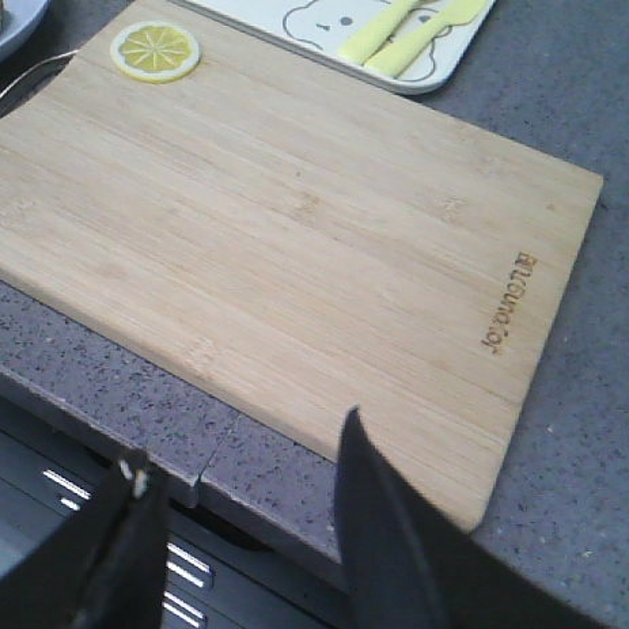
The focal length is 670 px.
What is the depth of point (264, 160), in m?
0.395
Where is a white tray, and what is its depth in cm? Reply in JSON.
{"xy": [313, 27], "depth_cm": 48.5}
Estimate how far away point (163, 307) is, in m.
0.337
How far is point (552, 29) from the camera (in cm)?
50.5
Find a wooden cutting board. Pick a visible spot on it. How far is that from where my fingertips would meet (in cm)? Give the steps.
Where the fingertips would meet: at (252, 493), depth: about 11.7 cm
Wooden cutting board: at (315, 245), depth: about 36.3 cm
Ahead = object depth - fingertip depth = 36.3 - 11.7 = 24.6 cm
Right of the fingertips: about 4.1 cm
Down from the fingertips: about -6.7 cm
Total distance = sqrt(ahead^2 + right^2 + down^2) = sqrt(24.6^2 + 4.1^2 + (-6.7)^2) = 25.8 cm
